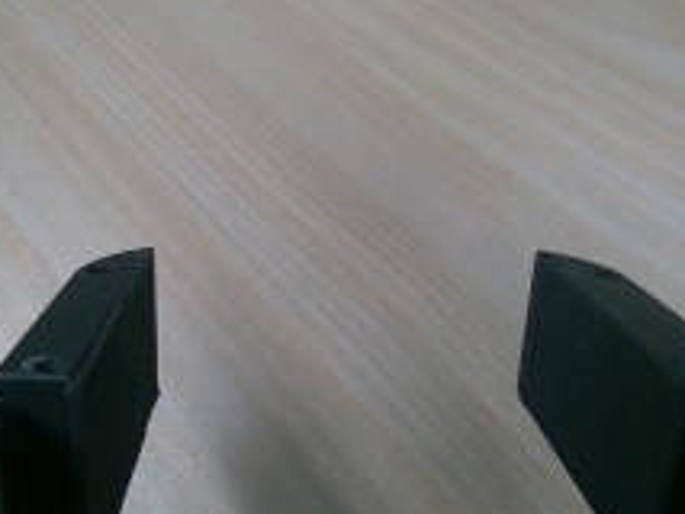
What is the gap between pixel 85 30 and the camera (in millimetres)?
165

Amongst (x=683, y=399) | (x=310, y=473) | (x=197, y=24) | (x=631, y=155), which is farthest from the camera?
(x=197, y=24)

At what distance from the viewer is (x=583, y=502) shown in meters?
0.116

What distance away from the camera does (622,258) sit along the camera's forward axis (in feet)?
0.438

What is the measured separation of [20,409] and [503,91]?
0.118 m

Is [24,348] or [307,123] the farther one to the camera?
[307,123]

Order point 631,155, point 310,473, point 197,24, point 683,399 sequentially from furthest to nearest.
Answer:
point 197,24 → point 631,155 → point 310,473 → point 683,399

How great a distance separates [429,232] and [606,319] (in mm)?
60

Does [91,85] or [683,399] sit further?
[91,85]

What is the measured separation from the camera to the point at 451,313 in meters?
0.130

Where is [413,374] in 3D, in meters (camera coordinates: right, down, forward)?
(0.012, 0.021, 0.126)

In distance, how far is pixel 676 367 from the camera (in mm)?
69

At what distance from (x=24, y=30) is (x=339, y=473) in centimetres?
13.0

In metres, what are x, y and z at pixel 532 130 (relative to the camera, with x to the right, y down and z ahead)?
(0.038, -0.026, 0.146)

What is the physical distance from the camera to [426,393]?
125mm

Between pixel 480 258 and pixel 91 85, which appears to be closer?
pixel 480 258

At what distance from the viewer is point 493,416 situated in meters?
0.122

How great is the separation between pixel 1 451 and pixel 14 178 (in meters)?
0.101

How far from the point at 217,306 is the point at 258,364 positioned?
1.4 cm

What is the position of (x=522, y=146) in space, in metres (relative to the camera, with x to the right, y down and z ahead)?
(0.036, -0.022, 0.144)

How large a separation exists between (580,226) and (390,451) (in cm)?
5.5

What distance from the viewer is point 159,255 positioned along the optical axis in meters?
0.139

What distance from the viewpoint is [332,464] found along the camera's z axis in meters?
0.120
